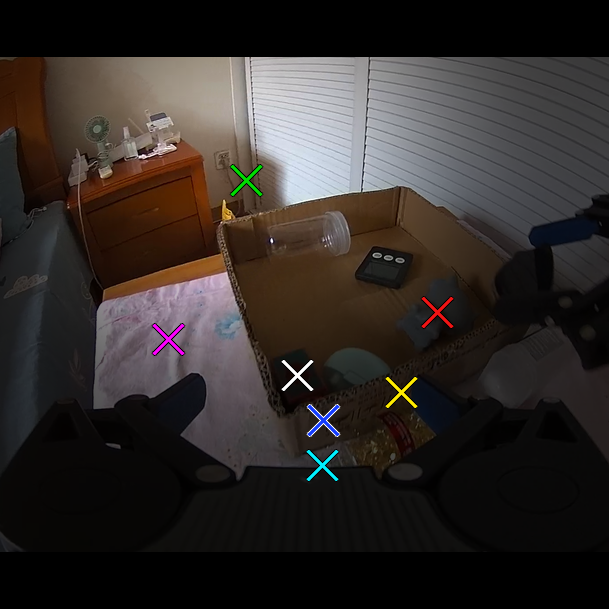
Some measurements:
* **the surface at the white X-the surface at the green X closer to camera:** surface at the white X
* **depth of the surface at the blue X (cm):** 19.6
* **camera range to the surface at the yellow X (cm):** 21.8
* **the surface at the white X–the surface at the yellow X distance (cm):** 7.4
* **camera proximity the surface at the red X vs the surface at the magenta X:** surface at the red X
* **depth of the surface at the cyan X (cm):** 22.6
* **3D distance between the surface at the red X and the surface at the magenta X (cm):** 26.2
